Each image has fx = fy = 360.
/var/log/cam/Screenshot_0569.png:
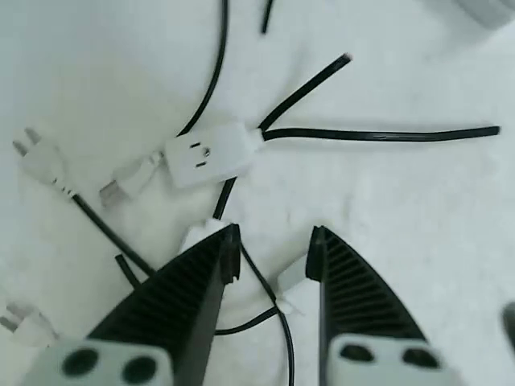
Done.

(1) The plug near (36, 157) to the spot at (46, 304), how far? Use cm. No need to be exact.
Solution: ~10 centimetres
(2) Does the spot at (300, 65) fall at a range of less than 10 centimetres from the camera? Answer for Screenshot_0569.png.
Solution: no
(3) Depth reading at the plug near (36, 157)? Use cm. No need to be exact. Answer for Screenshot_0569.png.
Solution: ~24 centimetres
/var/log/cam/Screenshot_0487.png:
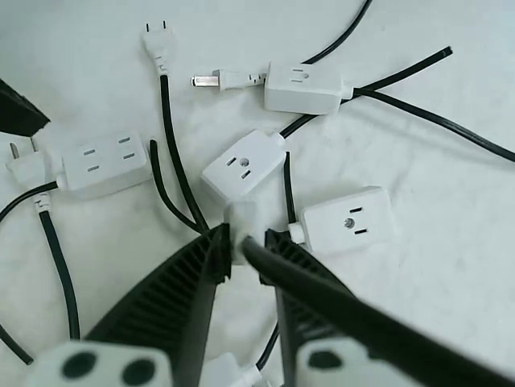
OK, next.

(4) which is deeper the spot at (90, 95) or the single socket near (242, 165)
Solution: the spot at (90, 95)
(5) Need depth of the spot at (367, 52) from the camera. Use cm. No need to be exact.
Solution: ~27 centimetres
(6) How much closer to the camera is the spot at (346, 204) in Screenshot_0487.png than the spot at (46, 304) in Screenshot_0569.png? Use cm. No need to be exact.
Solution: 5 centimetres
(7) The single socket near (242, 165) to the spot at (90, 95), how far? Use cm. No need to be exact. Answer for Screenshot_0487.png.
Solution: ~14 centimetres
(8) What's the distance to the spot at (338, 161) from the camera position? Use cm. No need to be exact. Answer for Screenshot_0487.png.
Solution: ~24 centimetres
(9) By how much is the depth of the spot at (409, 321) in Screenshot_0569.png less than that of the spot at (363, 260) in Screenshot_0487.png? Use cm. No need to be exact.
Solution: 13 centimetres
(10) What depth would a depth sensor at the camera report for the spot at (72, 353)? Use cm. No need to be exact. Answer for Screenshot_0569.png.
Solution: ~7 centimetres
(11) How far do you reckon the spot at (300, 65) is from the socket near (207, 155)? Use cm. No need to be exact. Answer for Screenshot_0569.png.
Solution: ~7 centimetres
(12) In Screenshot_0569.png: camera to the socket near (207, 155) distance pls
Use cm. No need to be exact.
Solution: ~22 centimetres
